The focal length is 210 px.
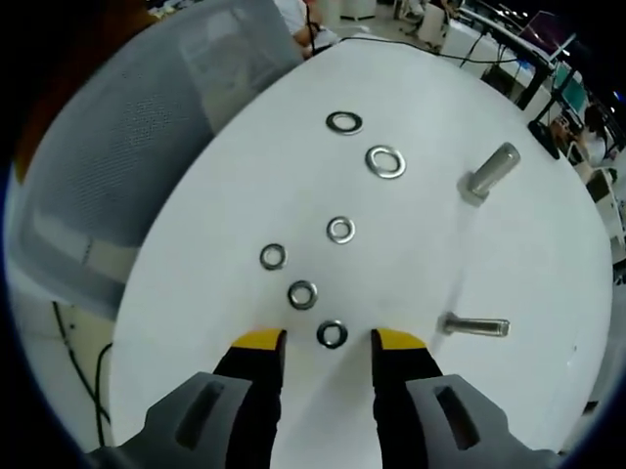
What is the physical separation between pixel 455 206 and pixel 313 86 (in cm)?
20.4

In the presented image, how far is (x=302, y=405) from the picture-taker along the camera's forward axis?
106 mm

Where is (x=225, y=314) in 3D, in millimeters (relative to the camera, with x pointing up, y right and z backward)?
(-51, -65, -126)

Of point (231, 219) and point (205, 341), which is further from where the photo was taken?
point (231, 219)

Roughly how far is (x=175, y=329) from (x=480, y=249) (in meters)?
0.254

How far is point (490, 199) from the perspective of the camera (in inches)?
5.89

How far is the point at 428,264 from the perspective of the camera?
133mm

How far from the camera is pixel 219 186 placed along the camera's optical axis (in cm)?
15.7

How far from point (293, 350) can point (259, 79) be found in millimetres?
314

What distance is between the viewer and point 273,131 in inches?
6.86

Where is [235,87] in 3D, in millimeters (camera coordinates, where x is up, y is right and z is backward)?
(195, -108, -197)

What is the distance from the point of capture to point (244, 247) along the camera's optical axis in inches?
5.51

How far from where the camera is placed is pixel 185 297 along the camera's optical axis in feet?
0.423

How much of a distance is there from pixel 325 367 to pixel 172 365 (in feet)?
0.403

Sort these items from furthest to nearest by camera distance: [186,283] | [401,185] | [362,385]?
[401,185] → [186,283] → [362,385]

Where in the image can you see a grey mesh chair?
[148,147]

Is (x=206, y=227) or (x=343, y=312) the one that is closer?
(x=343, y=312)

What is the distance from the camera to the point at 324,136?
0.170 metres
